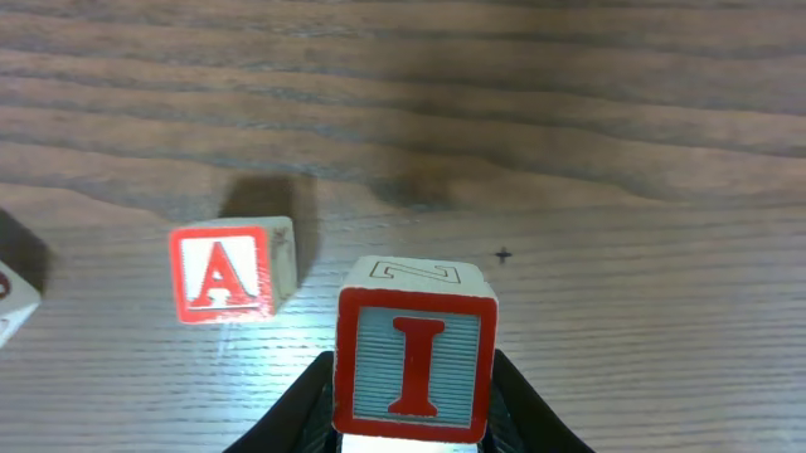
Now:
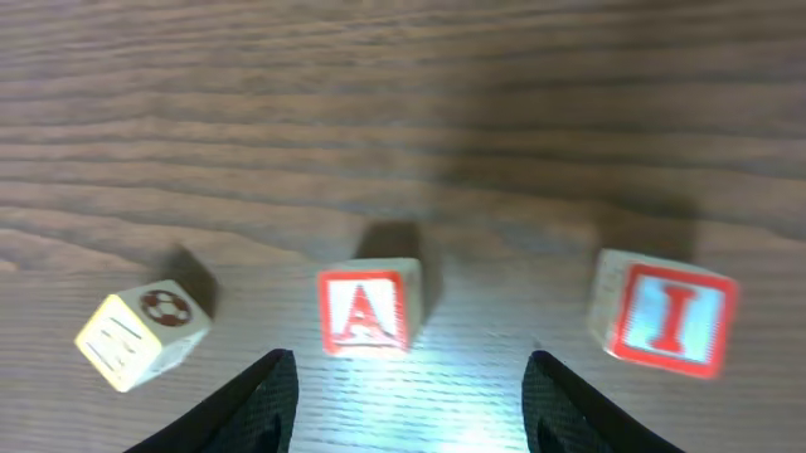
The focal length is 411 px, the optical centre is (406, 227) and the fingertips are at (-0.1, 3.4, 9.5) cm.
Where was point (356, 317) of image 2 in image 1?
[214, 279]
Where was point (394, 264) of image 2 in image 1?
[261, 221]
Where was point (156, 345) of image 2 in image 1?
out of view
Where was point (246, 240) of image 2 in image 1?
[83, 198]
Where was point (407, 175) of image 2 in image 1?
[281, 126]
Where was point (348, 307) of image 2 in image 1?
[204, 268]
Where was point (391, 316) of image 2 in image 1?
[253, 276]
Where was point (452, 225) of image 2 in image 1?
[330, 181]
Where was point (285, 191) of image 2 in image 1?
[133, 141]
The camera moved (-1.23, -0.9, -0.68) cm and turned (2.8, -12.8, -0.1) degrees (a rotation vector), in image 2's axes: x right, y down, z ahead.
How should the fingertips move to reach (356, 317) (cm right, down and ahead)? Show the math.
Same point in image 1: (214, 279)
Lens distortion: small
Without the rotation = (214, 279) rotated by (-2.8, 12.8, 0.1) degrees = (316, 295)
Disparity in x = 316 − 356 = -40 px
Pixels from centre = 316 − 406 = -90 px
Depth = (focal length × move right − pixels from centre × move ahead) ÷ disparity = (411 × (-1.23) − (-90) × (-0.68)) ÷ (-40) = (-505.53 − 61.2) ÷ (-40) = -566.73 ÷ (-40) = 14.2 cm
Right of the camera = (x − centre x) × depth ÷ focal length = (356 − 406) × 14.2 ÷ 411 = -1.7 cm
Down from the camera = (y − centre y) × depth ÷ focal length = (317 − 227) × 14.2 ÷ 411 = 3.1 cm
Offset = (right, down, depth) − fingertips = (-1.7, 3.1, 14.2) − (-0.1, 3.4, 9.5) = (-1.6, -0.3, 4.7) cm
Would the fingertips close on that exact spot? no
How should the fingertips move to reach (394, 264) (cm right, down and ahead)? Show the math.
Same point in image 1: (261, 221)
Lens distortion: small
Without the rotation = (261, 221) rotated by (-2.8, 12.8, 0.1) degrees = (358, 241)
Disparity in x = 358 − 394 = -36 px
Pixels from centre = 358 − 406 = -48 px
Depth = (focal length × move right − pixels from centre × move ahead) ÷ disparity = (411 × (-1.23) − (-48) × (-0.68)) ÷ (-36) = (-505.53 − 32.64) ÷ (-36) = -538.17 ÷ (-36) = 14.9 cm
Right of the camera = (x − centre x) × depth ÷ focal length = (394 − 406) × 14.9 ÷ 411 = -0.4 cm
Down from the camera = (y − centre y) × depth ÷ focal length = (264 − 227) × 14.9 ÷ 411 = 1.3 cm
Offset = (right, down, depth) − fingertips = (-0.4, 1.3, 14.9) − (-0.1, 3.4, 9.5) = (-0.3, -2.1, 5.4) cm
Would the fingertips close on that exact spot? no
